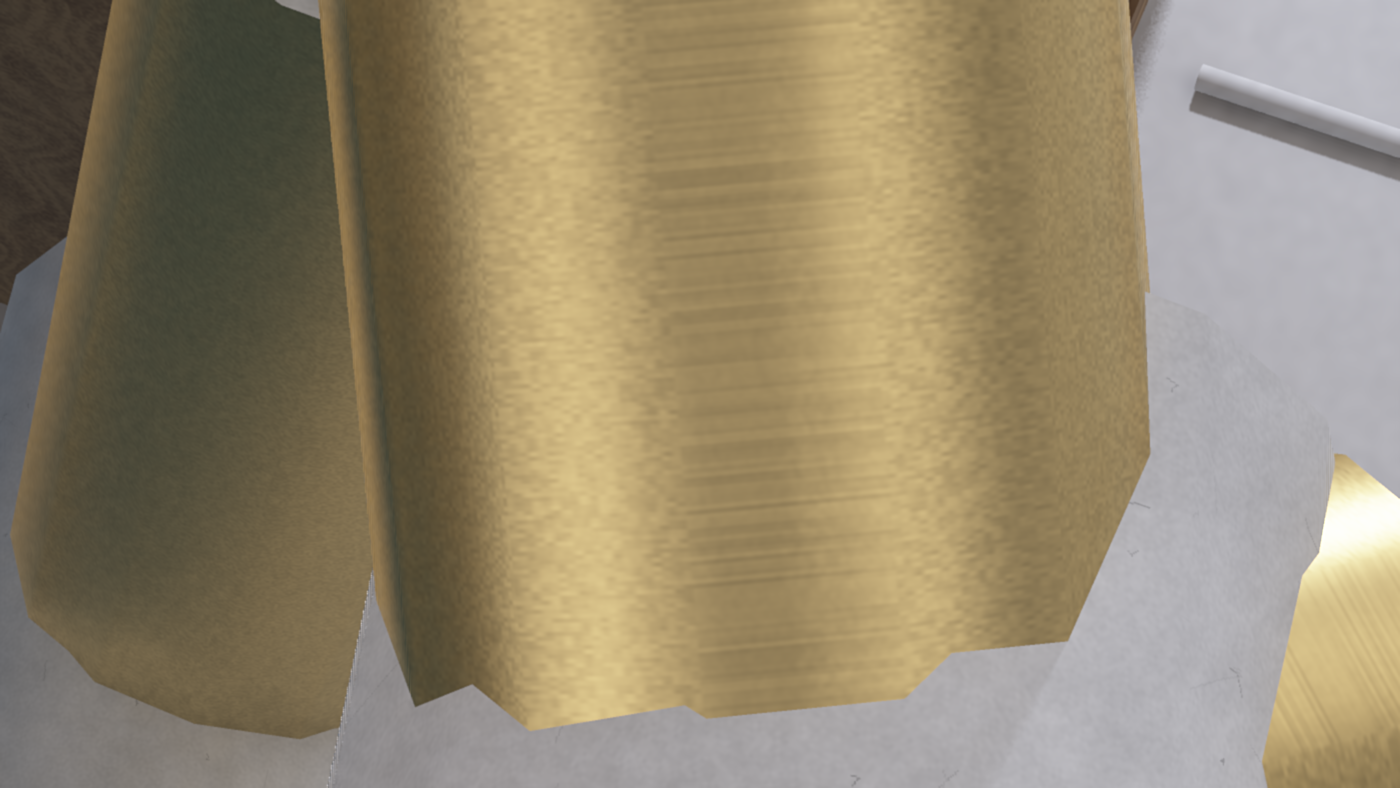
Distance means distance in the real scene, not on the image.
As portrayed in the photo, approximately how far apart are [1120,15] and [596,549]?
7.7 cm

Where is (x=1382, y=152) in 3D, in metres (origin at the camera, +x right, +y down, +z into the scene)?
(0.170, -0.060, 0.849)

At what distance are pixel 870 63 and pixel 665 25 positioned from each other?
0.02 meters

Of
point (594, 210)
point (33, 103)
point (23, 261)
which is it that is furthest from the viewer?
point (23, 261)

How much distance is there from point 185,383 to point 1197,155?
1.373 ft

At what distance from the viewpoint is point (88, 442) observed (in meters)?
0.53

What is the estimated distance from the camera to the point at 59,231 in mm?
787

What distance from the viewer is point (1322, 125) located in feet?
2.78

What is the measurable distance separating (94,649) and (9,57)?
0.19 m

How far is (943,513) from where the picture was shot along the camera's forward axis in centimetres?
32.3

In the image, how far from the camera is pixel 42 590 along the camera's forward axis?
23.05 inches

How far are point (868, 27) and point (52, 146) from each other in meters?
0.46

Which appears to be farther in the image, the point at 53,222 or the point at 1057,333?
the point at 53,222

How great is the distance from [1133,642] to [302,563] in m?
0.22

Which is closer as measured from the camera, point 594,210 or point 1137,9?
point 594,210

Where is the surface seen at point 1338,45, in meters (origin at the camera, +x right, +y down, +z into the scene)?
(0.163, -0.089, 0.866)

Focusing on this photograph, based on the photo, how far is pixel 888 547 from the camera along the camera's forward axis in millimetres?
320

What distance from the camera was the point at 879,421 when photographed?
0.32 metres

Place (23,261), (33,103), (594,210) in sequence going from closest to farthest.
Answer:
(594,210) → (33,103) → (23,261)

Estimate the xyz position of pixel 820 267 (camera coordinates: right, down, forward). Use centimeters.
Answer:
(1.1, -1.2, 31.8)

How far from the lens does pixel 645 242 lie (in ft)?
1.04

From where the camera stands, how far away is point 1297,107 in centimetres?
84.9
